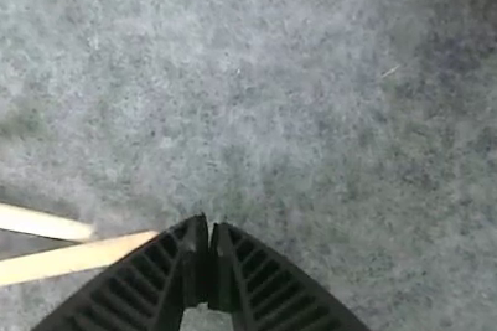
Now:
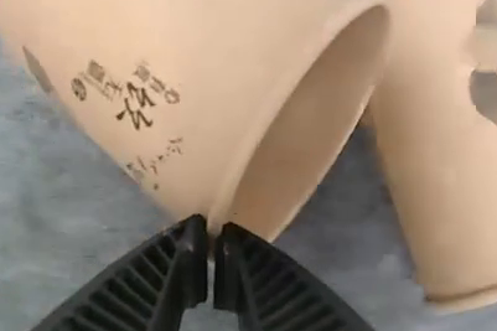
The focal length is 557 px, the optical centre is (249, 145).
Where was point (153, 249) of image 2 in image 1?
on the gripper
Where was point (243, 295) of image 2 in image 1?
on the gripper
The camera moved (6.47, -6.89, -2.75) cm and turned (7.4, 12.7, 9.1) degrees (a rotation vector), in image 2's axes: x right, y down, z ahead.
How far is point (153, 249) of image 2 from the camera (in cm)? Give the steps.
Same point in image 1: it moves with the camera, so can't triangulate
Depth by eye ≈ 11.4 cm
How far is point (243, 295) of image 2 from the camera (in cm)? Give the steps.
Same point in image 1: it moves with the camera, so can't triangulate
Depth by eye ≈ 10.5 cm
